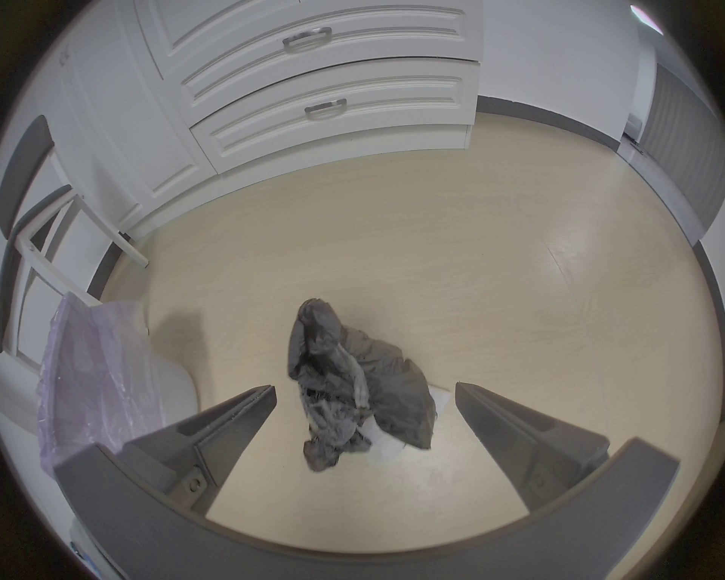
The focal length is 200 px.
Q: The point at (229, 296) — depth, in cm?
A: 33.2
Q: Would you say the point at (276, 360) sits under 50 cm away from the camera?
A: yes
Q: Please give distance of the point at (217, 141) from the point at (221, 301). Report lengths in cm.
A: 49.5
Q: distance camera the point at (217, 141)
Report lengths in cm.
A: 40.8
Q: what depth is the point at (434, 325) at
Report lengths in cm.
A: 25.1
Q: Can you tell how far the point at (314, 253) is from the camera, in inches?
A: 13.7
